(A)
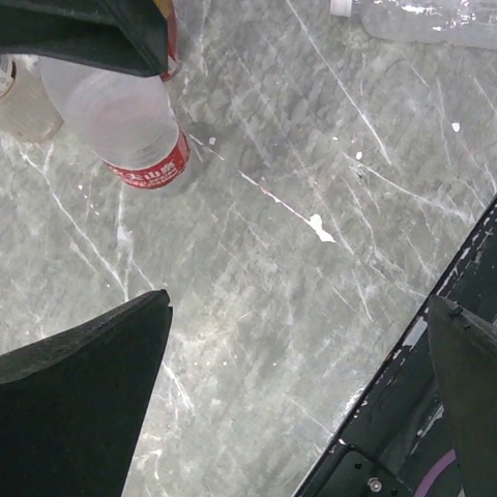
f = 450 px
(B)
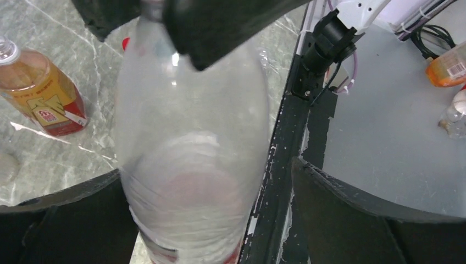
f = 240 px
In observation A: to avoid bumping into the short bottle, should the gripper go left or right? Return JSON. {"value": "right"}
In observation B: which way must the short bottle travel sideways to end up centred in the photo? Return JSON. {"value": "right"}
